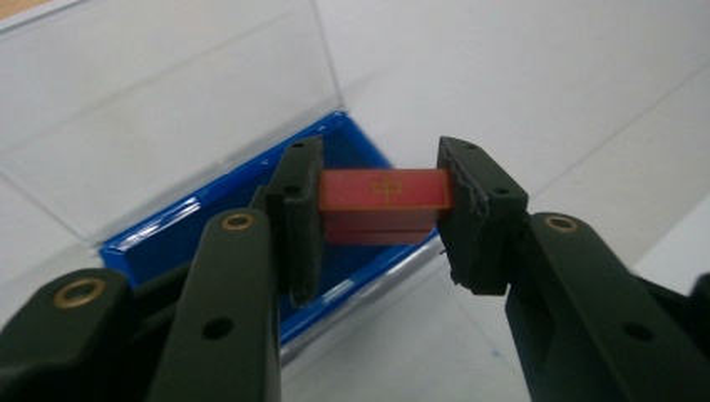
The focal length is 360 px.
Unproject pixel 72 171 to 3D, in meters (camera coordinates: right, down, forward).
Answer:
(-0.152, -0.016, 0.194)

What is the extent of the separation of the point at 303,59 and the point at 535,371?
0.210 metres

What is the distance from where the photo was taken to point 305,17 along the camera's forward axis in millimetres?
243

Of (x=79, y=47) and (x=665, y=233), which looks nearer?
(x=665, y=233)

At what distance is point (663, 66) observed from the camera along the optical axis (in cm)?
22.4

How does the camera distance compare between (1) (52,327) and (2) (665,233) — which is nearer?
(1) (52,327)

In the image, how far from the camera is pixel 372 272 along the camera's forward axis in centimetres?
15.5

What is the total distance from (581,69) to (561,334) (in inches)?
8.70

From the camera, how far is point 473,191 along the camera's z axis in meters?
0.088

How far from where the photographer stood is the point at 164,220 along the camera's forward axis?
0.164 meters

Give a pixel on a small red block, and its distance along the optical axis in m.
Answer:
(385,201), 0.099 m

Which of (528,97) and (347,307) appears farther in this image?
(528,97)

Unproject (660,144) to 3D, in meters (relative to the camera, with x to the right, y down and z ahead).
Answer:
(0.170, -0.031, 0.200)

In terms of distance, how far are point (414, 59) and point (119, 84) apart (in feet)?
0.594

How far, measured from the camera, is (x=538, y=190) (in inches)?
7.44

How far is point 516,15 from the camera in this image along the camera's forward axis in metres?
0.244

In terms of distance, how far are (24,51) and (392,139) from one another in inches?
9.43

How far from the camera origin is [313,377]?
153 mm

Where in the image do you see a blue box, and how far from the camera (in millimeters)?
[176,245], 162 millimeters
